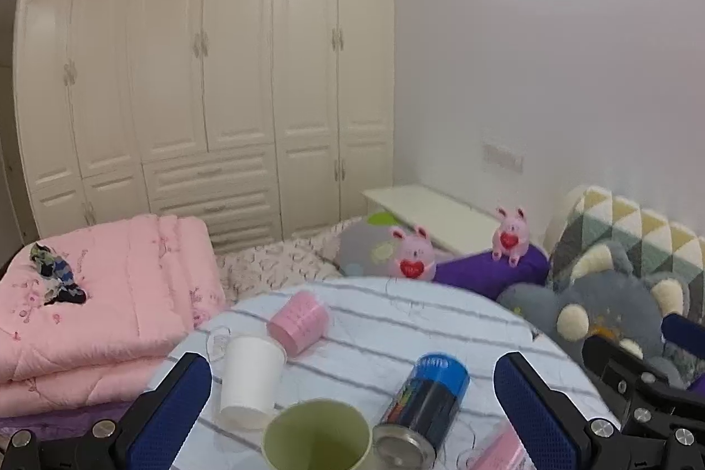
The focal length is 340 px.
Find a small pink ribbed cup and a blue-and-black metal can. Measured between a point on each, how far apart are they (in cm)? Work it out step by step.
Small pink ribbed cup: at (299, 321), depth ≈ 41.5 cm
Blue-and-black metal can: at (424, 407), depth ≈ 28.1 cm
Offset in the image plane ≈ 14.0 cm
Depth offset = 41.5 - 28.1 = 13.4 cm
Total distance = sqrt(offset in the image plane^2 + depth offset^2) = sqrt(14.0^2 + 13.4^2) = 19.4 cm
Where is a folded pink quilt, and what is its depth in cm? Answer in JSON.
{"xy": [85, 313], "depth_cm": 70.3}
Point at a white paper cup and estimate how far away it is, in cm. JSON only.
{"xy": [249, 382], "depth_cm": 31.7}
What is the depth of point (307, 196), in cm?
210.8
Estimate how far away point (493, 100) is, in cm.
133.7
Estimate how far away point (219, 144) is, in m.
1.75
